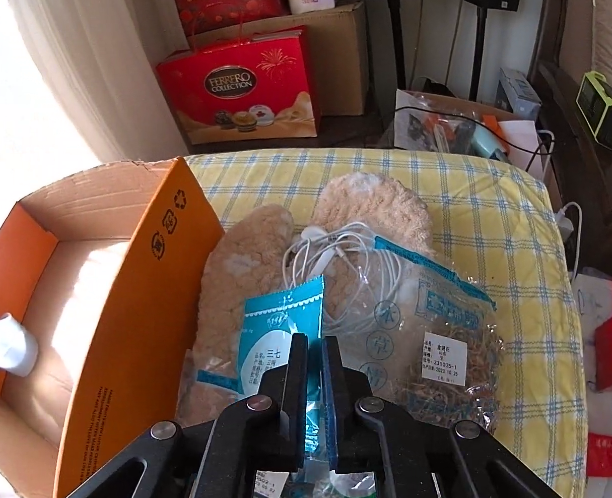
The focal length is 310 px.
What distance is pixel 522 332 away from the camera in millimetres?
181

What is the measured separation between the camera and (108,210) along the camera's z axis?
0.272m

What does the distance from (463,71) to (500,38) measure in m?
0.182

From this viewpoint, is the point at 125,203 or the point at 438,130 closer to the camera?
the point at 125,203

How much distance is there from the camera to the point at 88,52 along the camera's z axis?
319 mm

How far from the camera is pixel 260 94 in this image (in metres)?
0.576

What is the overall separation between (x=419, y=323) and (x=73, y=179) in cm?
33.0

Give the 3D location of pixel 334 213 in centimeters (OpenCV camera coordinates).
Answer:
(2.1, -2.6, 22.7)

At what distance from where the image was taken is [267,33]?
50.4 cm

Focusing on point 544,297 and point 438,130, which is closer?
point 544,297

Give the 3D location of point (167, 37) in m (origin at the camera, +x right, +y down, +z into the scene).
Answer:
(-0.317, -0.487, 0.535)

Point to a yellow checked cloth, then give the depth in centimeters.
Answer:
(496, 209), 24.8 centimeters

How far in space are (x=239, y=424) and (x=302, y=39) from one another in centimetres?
60.4

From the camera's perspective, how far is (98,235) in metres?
0.302

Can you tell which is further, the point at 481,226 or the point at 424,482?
the point at 481,226

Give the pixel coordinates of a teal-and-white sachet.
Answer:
[282, 325]

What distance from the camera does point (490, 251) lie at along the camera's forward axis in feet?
0.740

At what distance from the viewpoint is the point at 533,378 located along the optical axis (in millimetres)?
159

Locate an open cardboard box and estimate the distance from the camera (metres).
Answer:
[119,310], 0.139 metres

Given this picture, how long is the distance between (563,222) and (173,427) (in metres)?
0.539
